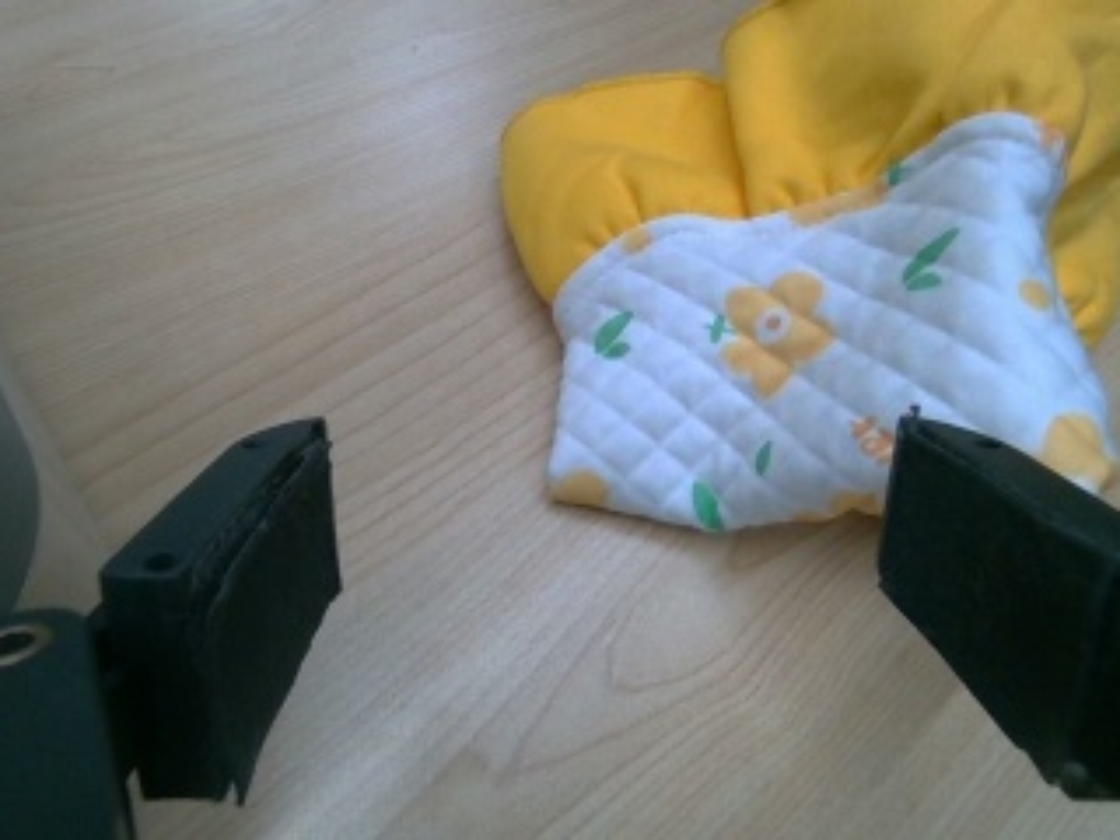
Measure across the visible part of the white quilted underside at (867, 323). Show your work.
Real size: about 10.8 cm
Endpoints: (563, 386), (1053, 285)
Apparent size = sqrt((1053 - 563)^2 + (386 - 285)^2) = 500 px
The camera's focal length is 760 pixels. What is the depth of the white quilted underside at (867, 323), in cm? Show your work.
Depth = focal length * real size / apparent size = 760 * 10.8 / 500 = 16.4 cm
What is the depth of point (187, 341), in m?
0.217
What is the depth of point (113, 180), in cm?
25.1
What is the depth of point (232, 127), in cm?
26.9
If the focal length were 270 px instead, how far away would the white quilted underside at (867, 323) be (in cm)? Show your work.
Depth = focal length * real size / apparent size = 270 * 10.8 / 500 = 5.8 cm
